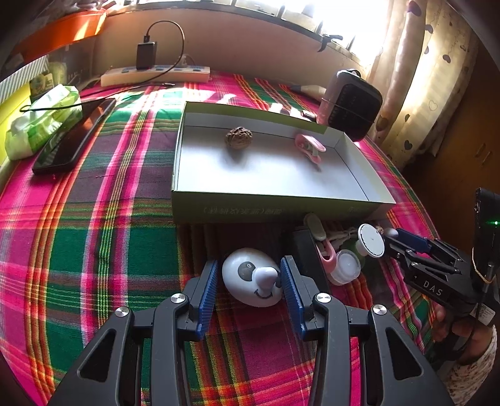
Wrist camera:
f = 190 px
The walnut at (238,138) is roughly 2.8 centimeters across.
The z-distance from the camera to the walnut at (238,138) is 18.9 centimeters.
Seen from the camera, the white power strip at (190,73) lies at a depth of 31.3 centimeters.
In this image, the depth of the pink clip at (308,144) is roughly 23.5 centimeters.
